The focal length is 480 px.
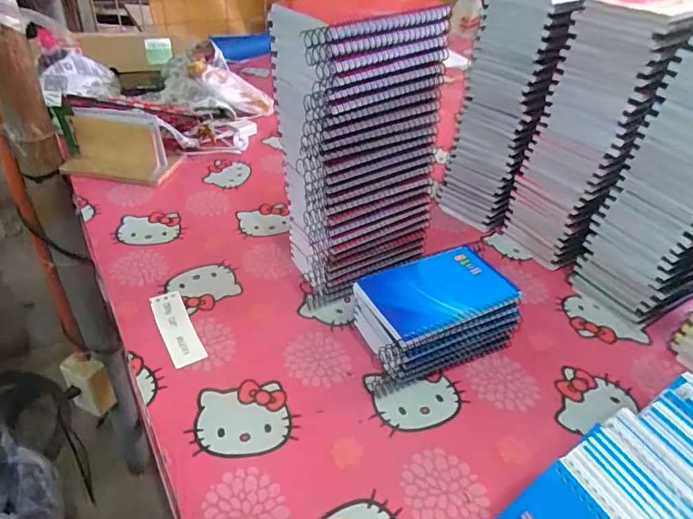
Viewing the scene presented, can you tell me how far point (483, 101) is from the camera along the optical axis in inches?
23.57

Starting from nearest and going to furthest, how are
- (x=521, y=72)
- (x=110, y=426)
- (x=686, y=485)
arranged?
(x=686, y=485) → (x=521, y=72) → (x=110, y=426)

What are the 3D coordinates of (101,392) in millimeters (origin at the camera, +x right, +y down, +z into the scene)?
(-487, 265, 929)

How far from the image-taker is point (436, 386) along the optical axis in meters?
0.45

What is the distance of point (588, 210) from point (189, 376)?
1.501ft

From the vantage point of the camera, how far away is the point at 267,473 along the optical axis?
373 mm

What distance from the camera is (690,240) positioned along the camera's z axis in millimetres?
463

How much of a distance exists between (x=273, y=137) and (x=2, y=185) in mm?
934

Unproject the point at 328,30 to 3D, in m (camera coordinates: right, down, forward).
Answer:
(-0.013, -0.166, 0.347)

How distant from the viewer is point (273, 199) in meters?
0.68

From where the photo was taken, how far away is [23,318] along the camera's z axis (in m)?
1.35

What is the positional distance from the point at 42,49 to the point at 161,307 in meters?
0.61

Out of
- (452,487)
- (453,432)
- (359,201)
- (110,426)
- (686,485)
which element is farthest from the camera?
(110,426)

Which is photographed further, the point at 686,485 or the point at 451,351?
the point at 451,351

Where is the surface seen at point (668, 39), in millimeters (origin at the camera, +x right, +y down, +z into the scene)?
(281, -193, 434)

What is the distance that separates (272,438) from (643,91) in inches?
18.27

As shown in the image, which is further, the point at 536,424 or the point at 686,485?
the point at 536,424

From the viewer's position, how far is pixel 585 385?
46.6 cm

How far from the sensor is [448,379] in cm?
45.8

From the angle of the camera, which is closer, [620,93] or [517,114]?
[620,93]

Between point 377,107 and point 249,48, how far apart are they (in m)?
0.92

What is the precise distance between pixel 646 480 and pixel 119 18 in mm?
1572

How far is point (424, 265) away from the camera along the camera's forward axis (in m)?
0.48
